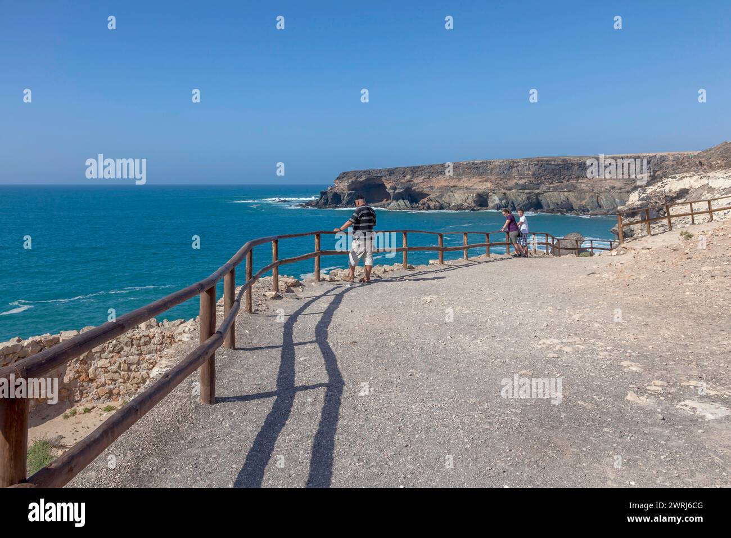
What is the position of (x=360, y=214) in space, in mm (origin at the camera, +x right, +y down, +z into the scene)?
(-106, -1204, 10852)

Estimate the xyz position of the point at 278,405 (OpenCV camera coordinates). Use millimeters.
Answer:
(-802, 1251, 4488)

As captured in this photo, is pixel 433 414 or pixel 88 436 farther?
pixel 433 414

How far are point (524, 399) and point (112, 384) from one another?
381 inches

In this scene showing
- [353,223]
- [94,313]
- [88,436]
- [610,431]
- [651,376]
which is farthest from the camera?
[94,313]

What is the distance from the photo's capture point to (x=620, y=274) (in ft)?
33.0

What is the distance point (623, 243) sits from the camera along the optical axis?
19.1 meters

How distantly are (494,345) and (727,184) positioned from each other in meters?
25.9

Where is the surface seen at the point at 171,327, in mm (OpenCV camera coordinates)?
(-4840, 1468, 12219)

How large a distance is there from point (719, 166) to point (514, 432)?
3090 centimetres

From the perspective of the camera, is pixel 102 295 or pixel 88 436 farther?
pixel 102 295

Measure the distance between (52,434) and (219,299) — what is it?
4.12 meters

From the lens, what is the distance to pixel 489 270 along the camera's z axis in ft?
44.6

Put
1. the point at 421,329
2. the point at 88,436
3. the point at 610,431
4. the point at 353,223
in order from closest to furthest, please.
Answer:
the point at 88,436 < the point at 610,431 < the point at 421,329 < the point at 353,223

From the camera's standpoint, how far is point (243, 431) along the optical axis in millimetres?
3959

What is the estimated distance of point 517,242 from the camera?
57.7 ft

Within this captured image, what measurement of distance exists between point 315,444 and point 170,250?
52.0 metres

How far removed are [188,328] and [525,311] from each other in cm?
598

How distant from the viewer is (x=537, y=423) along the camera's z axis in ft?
12.9

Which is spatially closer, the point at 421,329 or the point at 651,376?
the point at 651,376

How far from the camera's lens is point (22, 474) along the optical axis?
6.73 ft

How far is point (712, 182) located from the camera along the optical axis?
26.5 m

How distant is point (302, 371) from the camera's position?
540cm
